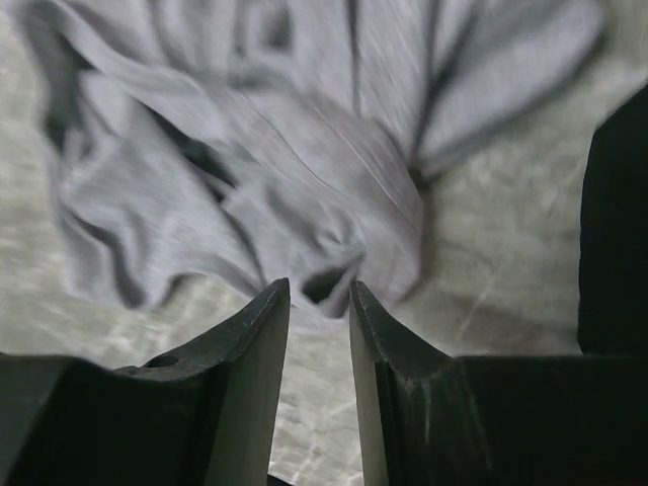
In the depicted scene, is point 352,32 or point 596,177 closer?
point 352,32

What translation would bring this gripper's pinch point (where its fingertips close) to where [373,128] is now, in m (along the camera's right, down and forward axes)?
(0.021, -0.061, 0.000)

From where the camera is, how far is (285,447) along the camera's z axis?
23.8 centimetres

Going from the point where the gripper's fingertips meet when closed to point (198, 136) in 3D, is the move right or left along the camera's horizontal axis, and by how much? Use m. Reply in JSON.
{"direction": "left", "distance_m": 0.059}

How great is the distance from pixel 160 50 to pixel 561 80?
176 mm

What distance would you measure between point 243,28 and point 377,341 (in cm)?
15.7

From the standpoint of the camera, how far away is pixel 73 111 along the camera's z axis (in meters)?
0.223

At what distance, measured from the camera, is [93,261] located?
0.254m

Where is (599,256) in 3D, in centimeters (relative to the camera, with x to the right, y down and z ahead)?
(11.5, 0.7, 16.8)

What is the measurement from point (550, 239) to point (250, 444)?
15.4cm

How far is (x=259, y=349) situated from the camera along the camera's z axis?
89 mm

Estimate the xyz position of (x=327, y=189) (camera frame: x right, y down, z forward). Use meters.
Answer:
(-0.002, -0.020, 0.155)

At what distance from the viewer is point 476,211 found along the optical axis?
0.604 feet

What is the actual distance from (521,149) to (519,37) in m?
0.048

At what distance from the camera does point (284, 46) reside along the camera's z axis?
0.178 meters

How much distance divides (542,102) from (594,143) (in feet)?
0.090

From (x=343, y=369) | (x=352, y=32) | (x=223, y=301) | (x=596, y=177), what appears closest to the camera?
(x=352, y=32)

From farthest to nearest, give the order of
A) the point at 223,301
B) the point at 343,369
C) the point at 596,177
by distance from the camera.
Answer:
the point at 223,301, the point at 343,369, the point at 596,177

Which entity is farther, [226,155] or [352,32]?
[226,155]

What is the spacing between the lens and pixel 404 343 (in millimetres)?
86

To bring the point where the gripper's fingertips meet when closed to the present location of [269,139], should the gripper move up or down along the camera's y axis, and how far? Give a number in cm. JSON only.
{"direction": "up", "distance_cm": 5.7}

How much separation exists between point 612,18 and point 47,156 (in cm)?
28.8

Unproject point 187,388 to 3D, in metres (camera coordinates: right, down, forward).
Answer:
(-0.017, 0.018, 0.048)

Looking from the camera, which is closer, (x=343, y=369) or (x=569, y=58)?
(x=569, y=58)

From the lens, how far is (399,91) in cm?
14.4

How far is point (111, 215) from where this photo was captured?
232 millimetres

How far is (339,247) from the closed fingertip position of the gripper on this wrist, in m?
0.062
